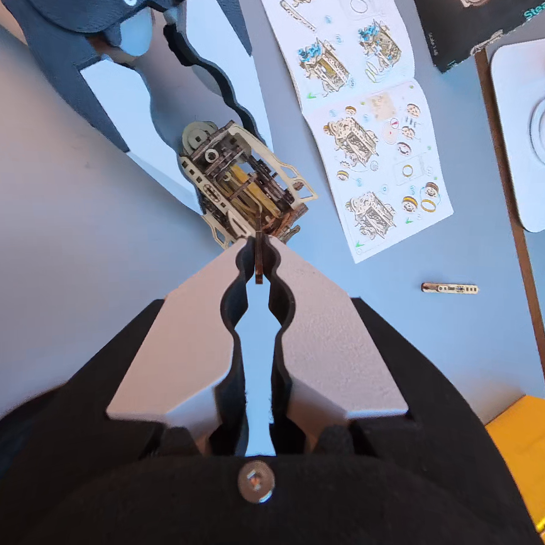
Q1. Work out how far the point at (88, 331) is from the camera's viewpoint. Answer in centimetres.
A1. 23.2 centimetres

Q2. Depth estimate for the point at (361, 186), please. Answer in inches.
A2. 12.2 inches

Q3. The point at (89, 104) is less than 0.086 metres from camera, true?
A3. no

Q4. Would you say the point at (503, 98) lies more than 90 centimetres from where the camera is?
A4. no

